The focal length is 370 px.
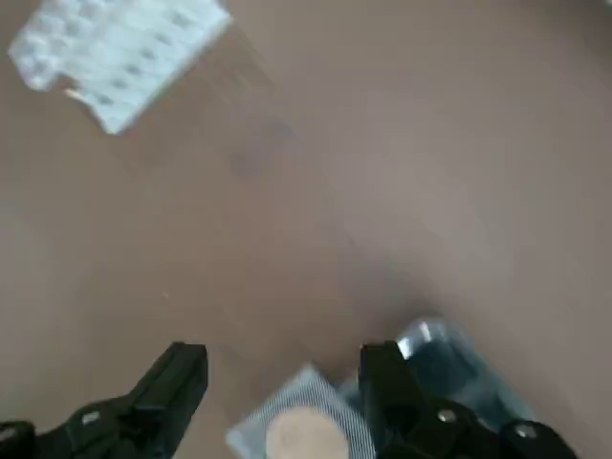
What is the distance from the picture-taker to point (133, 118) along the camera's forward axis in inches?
19.52

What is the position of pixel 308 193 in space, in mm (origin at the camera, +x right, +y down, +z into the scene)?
(-1, -44, 407)

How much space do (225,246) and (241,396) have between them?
0.557ft

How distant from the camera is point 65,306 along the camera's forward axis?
50.3cm

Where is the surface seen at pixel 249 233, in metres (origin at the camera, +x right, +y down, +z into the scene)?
(-0.069, 0.000, 0.425)

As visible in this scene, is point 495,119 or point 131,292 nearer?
point 495,119

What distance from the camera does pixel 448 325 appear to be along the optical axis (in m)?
0.350

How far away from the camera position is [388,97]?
390mm

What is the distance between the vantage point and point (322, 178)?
404mm

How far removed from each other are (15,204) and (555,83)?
27.96 inches

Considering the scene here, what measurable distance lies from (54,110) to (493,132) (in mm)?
594

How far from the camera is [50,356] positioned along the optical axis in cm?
50.3

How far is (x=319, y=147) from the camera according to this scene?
0.409 metres

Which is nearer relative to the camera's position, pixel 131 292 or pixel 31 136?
pixel 131 292

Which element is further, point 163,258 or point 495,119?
point 163,258

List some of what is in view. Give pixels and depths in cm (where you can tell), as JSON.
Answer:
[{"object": "tray", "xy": [449, 359], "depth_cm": 34.6}, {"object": "mesh", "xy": [297, 431]}]

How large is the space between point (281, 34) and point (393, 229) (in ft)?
0.878

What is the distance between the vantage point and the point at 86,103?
1.725ft
